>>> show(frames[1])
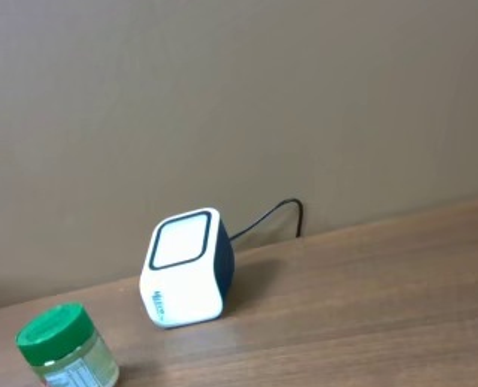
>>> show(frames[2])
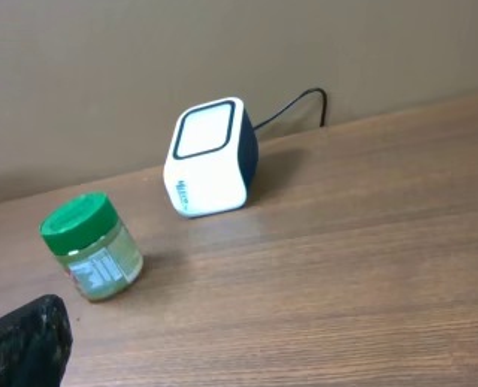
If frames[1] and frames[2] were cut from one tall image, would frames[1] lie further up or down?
up
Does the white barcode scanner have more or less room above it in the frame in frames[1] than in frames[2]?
more
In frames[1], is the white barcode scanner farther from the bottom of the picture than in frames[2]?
no
